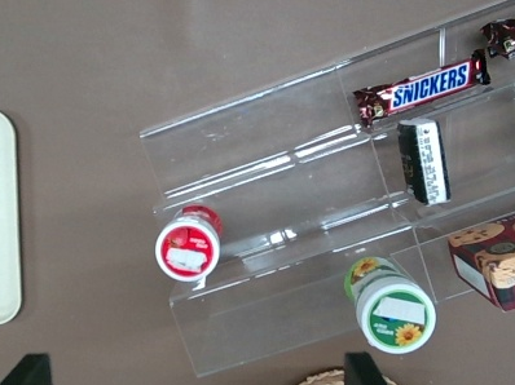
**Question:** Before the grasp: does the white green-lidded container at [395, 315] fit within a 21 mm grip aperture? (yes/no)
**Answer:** No.

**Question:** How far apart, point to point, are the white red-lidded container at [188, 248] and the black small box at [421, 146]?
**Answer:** approx 212 mm

